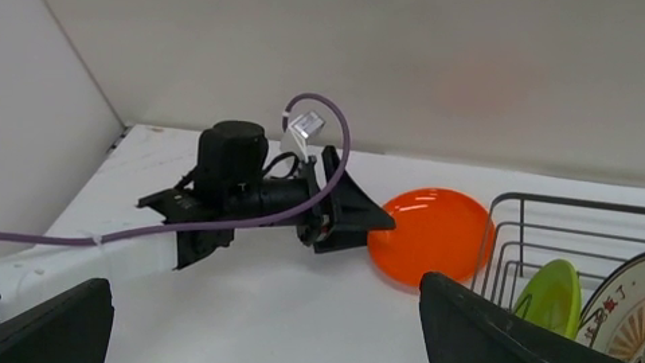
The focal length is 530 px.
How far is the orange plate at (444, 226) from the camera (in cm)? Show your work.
Actual size ≈ 14.7 cm
Edges: (368, 244), (492, 229)
Size in the image = sqrt((492 - 368)^2 + (244 - 229)^2) = 125 px
Depth = focal length * actual size / size in the image = 530 * 14.7 / 125 = 62.3 cm
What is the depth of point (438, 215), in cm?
66.9
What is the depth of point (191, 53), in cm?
78.4
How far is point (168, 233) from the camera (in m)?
0.517
